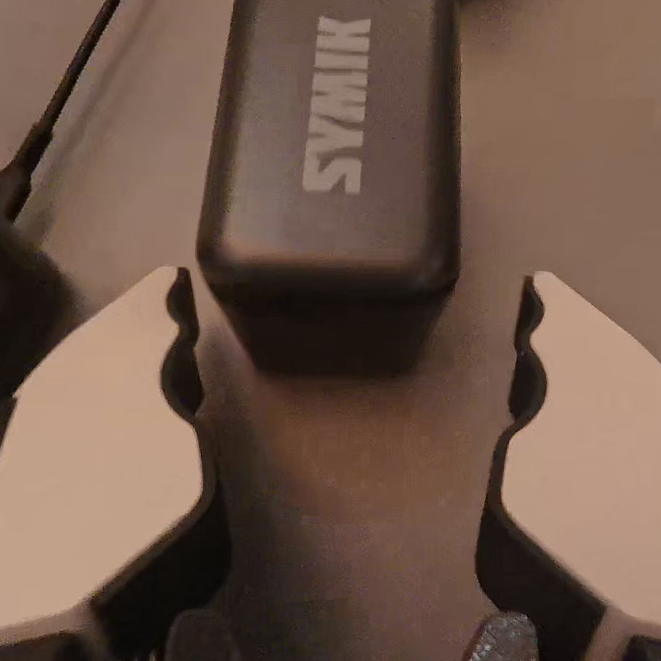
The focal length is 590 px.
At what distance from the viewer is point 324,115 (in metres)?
0.107

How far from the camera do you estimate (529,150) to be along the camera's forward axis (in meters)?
0.173

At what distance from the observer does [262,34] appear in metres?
0.112

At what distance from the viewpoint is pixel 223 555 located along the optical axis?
0.260 ft

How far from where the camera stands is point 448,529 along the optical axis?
14.3cm

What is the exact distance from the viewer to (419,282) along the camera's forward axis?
100 mm

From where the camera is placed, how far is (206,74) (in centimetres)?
18.2

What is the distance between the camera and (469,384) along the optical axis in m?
0.153

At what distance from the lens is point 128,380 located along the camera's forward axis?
9.3 centimetres
